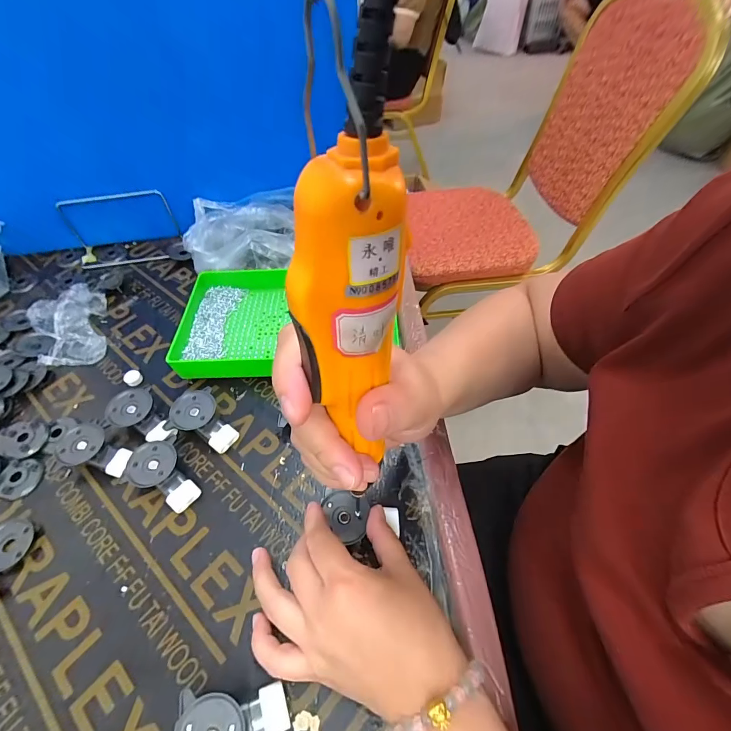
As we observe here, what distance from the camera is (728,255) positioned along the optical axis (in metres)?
0.190

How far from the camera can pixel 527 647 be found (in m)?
0.305

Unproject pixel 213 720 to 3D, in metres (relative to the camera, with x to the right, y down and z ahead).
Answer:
(-0.095, 0.221, 0.217)

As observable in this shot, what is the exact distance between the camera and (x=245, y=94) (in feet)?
1.389

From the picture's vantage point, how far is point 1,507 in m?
0.328

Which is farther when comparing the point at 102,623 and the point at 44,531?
the point at 44,531

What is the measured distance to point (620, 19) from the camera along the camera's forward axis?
898 millimetres

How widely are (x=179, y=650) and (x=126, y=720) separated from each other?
0.046m

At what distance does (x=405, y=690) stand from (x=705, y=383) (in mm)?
230

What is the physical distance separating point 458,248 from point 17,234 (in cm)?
90.9

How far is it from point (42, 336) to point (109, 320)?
0.076m

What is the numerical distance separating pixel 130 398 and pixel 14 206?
415 millimetres

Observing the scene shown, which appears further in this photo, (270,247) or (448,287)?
(448,287)

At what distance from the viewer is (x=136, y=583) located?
28.6 centimetres

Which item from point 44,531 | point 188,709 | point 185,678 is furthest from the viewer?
point 44,531

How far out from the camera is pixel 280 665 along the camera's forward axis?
223 millimetres

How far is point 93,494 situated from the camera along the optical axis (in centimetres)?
33.2

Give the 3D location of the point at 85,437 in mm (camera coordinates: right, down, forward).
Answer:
(-267, 69, 341)

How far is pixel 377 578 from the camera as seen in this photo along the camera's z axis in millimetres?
226

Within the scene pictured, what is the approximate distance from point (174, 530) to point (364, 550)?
6.54 inches

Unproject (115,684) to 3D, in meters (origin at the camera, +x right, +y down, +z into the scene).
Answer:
(-0.177, 0.226, 0.246)

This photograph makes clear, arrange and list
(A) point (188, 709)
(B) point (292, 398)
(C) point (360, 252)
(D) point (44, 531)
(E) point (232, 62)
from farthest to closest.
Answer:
(E) point (232, 62) → (D) point (44, 531) → (A) point (188, 709) → (B) point (292, 398) → (C) point (360, 252)
